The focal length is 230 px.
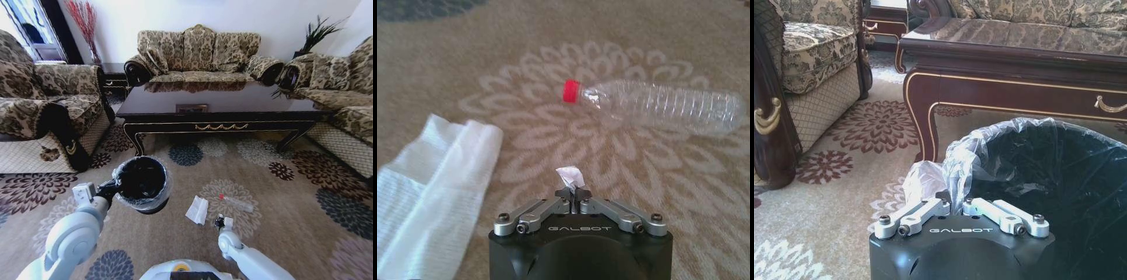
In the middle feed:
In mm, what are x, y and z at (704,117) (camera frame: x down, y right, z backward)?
(-32, 181, -283)

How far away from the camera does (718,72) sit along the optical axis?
16.39 inches

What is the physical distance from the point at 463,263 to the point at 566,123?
0.209 m

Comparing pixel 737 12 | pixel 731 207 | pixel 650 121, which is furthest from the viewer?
pixel 737 12

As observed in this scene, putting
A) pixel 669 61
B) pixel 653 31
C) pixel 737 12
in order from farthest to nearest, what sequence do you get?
1. pixel 737 12
2. pixel 653 31
3. pixel 669 61

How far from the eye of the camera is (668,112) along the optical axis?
11.52 inches

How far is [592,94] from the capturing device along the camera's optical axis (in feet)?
1.024

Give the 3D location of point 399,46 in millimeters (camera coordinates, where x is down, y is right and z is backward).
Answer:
(-183, -309, -434)

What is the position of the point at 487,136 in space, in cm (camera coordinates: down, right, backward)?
(-0.8, -9.5, -29.6)

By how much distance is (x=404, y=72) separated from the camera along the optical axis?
0.389 m

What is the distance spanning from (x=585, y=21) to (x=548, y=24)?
86 mm

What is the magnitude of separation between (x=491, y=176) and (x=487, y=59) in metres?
0.246

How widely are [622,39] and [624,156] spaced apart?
0.296m

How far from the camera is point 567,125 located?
1.076 ft

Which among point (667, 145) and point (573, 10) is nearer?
point (667, 145)

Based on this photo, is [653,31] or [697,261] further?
[653,31]

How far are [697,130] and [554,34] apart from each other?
337 millimetres

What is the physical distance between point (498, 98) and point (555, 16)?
29.2 cm

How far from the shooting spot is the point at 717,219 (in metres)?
0.251

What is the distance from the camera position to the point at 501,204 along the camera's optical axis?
255 millimetres

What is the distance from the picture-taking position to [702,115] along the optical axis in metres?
0.283

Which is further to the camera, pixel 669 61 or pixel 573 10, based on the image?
pixel 573 10

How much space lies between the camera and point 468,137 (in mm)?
291
